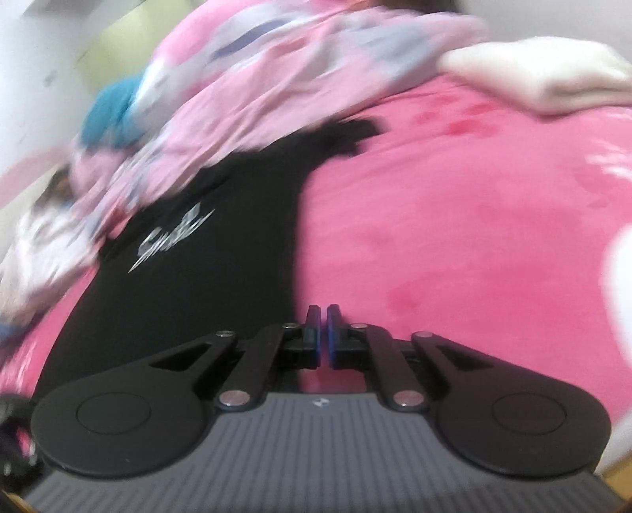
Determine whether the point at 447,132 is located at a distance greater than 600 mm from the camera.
Nope
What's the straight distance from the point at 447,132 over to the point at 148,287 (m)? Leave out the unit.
0.398
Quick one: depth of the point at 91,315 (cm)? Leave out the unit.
33.8
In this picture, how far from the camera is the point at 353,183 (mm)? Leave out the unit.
285
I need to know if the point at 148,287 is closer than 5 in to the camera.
Nope
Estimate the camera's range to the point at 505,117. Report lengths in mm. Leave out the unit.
266
